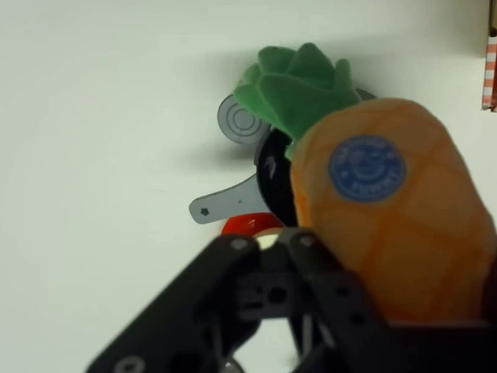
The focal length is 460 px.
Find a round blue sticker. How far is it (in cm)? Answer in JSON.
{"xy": [366, 160], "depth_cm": 13.2}
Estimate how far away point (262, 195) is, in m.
0.365
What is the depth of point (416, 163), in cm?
13.1
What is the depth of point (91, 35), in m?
0.413
